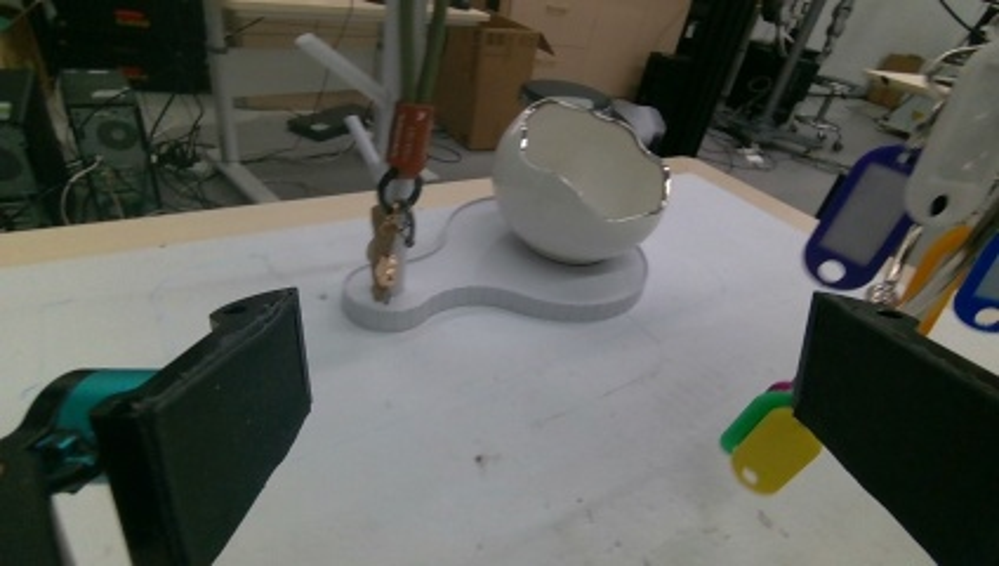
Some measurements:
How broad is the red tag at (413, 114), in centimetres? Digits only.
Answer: 1.9
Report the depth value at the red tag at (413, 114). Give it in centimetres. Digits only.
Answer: 25.0
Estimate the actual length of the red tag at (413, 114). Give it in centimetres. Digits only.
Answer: 3.7
